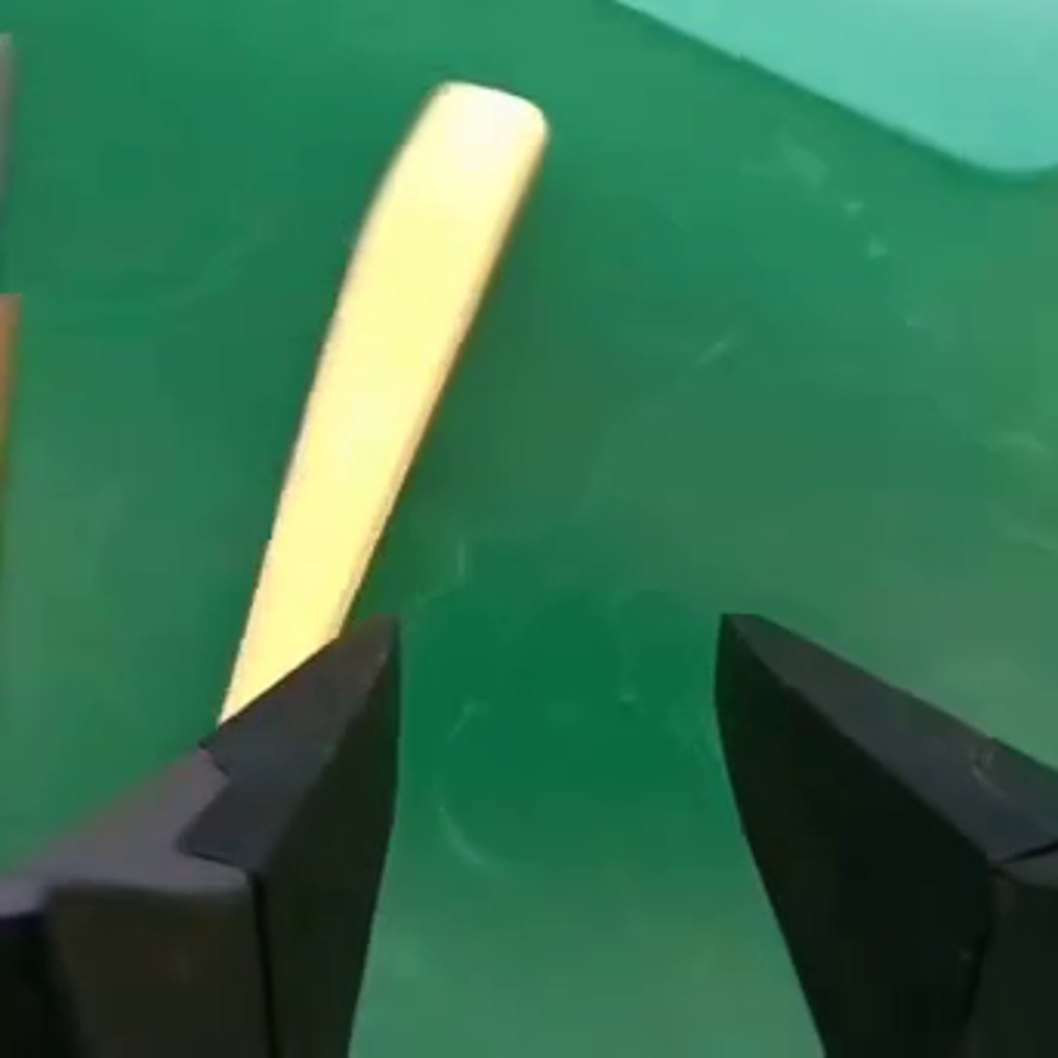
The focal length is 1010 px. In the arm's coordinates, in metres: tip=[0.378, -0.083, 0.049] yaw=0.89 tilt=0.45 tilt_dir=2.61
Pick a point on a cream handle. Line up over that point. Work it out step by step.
Cream handle: pixel (380, 380)
Going straight down, the gripper lands at: (583, 646)
Offset right in the image: about -0.029 m
Offset up in the image: about 0.039 m
Image right, in the arm's axes = (cos(yaw), sin(yaw)) = (cos(0.89), sin(0.89)) = (0.629, 0.777)
Image up, in the arm's axes = (-sin(yaw), cos(yaw)) = (-0.777, 0.629)
Move = offset right * image right + offset up * image up = -0.029 * (0.629, 0.777) + 0.039 * (-0.777, 0.629) = (-0.049, 0.002) m
Goal = tip + move = (0.378, -0.083) + (-0.049, 0.002) = (0.329, -0.081) m
Length of the move = sqrt((-0.049)^2 + 0.002^2) = 0.049 m
Lined up already (within 0.02 m)? 0.049 >= 0.02, so no
